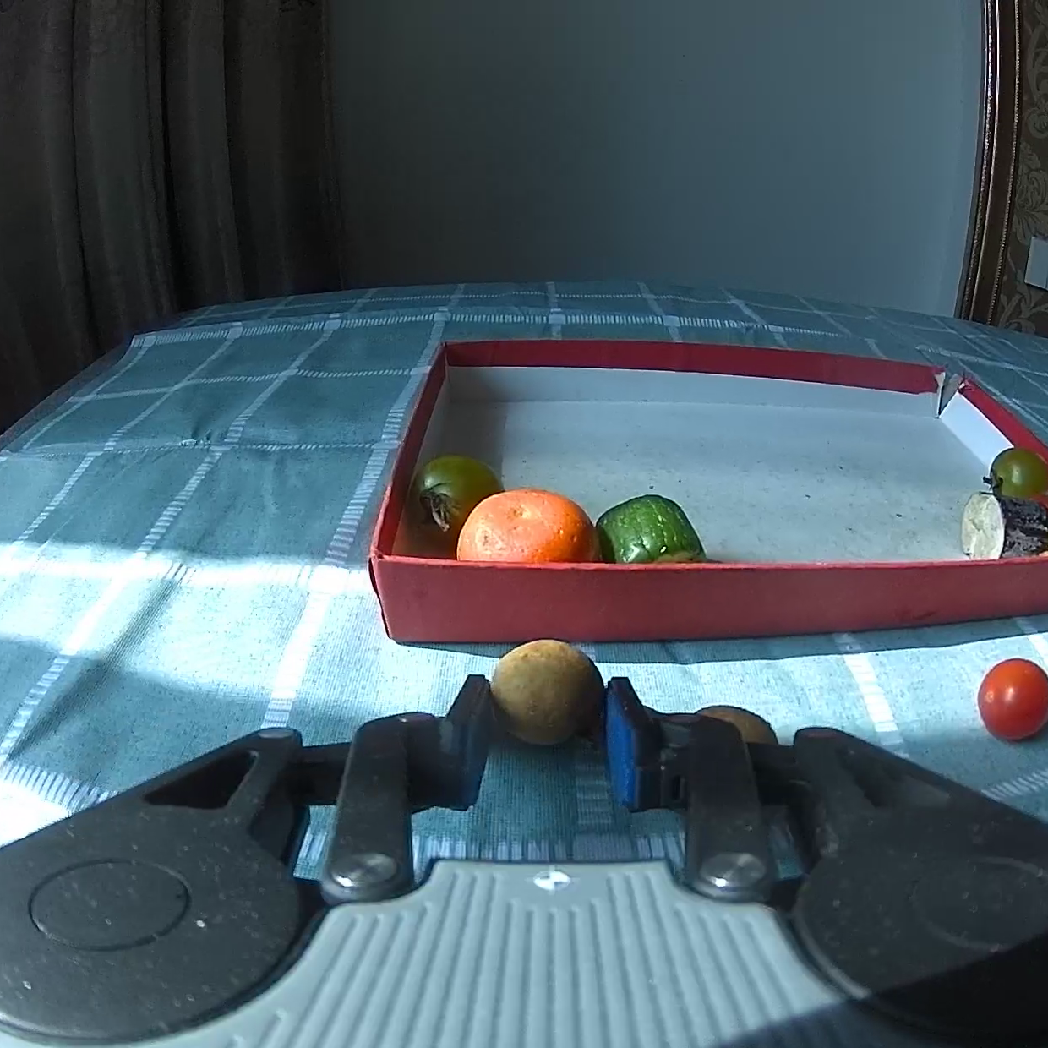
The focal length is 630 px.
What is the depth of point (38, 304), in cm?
58.8
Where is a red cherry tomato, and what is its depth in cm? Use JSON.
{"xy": [1015, 698], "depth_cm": 14.8}
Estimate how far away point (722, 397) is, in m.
0.34
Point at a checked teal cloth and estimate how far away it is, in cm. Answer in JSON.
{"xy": [143, 422], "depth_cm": 32.8}
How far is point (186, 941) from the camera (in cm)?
4.4
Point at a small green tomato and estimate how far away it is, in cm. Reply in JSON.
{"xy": [1022, 472], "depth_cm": 24.7}
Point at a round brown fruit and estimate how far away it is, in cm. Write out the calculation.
Pixel: (548, 691)
Edges: (532, 641), (565, 742)
Size in the image = sqrt((565 - 532)**2 + (742 - 641)**2) = 106 px
Physical size ~ 2.5 cm
Depth = focal length * physical size / size in the image = 630 * 2.5 / 106 = 14.9 cm
